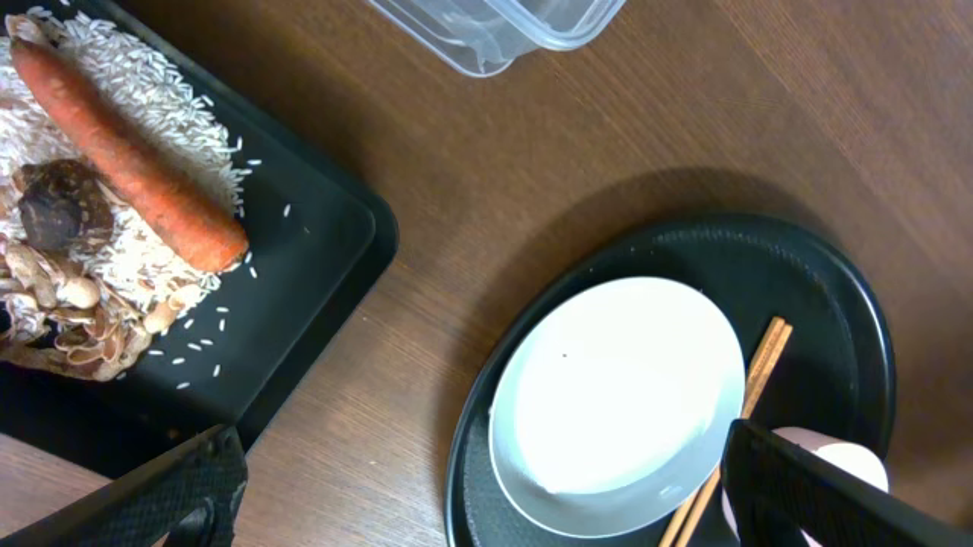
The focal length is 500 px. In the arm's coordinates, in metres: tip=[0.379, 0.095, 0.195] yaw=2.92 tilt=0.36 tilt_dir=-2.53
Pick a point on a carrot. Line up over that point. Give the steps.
Carrot: pixel (187, 219)
Where the gripper would land: (399, 268)
Error right in the image ≈ -0.098 m
Error up in the image ≈ 0.032 m
Image right, in the arm's axes = (cos(yaw), sin(yaw)) = (cos(2.92), sin(2.92)) = (-0.976, 0.220)
Image up, in the arm's axes = (-sin(yaw), cos(yaw)) = (-0.220, -0.976)
Move = error right · image right + error up · image up = -0.098 · (-0.976, 0.220) + 0.032 · (-0.220, -0.976) = (0.089, -0.053) m
New position = tip + move = (0.379, 0.095) + (0.089, -0.053) = (0.468, 0.042) m
Distance to move = √(0.089² + (-0.053)²) = 0.104 m
Lined up before moving (within 0.02 m)? 0.104 ≥ 0.02, so no
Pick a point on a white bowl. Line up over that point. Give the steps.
White bowl: pixel (619, 395)
Where the gripper would land: (399, 268)
Error right in the image ≈ 0.149 m
Error up in the image ≈ -0.094 m
Image right, in the arm's axes = (cos(yaw), sin(yaw)) = (cos(2.92), sin(2.92)) = (-0.976, 0.220)
Image up, in the arm's axes = (-sin(yaw), cos(yaw)) = (-0.220, -0.976)
Move = error right · image right + error up · image up = 0.149 · (-0.976, 0.220) + (-0.094) · (-0.220, -0.976) = (-0.125, 0.125) m
New position = tip + move = (0.379, 0.095) + (-0.125, 0.125) = (0.254, 0.220) m
Distance to move = √((-0.125)² + 0.125²) = 0.177 m
Lined up before moving (within 0.02 m)? 0.177 ≥ 0.02, so no
